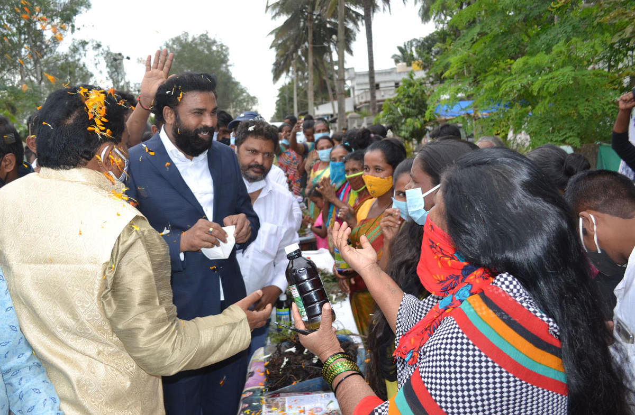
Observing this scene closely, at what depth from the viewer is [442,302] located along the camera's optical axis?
4.67 feet

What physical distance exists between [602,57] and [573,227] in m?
3.75

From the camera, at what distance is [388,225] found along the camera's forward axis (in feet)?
9.48

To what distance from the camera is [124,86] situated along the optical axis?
936 centimetres

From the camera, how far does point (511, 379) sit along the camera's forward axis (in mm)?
1181

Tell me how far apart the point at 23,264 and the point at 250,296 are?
39.1 inches

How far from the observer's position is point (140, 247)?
1590mm

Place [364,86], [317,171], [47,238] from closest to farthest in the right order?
1. [47,238]
2. [317,171]
3. [364,86]

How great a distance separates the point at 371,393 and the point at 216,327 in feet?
2.48

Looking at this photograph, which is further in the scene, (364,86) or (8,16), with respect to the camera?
(364,86)

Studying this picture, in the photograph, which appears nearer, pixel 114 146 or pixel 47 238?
pixel 47 238

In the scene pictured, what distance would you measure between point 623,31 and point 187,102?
10.6 feet

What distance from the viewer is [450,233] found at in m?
1.42

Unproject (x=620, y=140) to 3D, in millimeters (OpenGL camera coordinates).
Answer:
(2628, 582, -3736)

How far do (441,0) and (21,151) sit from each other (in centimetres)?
455

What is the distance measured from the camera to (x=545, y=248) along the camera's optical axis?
1.25 meters

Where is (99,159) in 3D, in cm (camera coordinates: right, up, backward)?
(-88, 19, -174)

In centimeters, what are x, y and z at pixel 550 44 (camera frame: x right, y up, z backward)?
(234, 164, -433)

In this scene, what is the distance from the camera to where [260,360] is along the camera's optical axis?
9.48ft

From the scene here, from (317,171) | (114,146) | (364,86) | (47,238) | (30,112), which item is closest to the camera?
(47,238)

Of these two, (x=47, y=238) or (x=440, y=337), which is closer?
(x=440, y=337)

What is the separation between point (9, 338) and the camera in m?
1.55

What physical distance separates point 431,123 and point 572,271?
488 inches
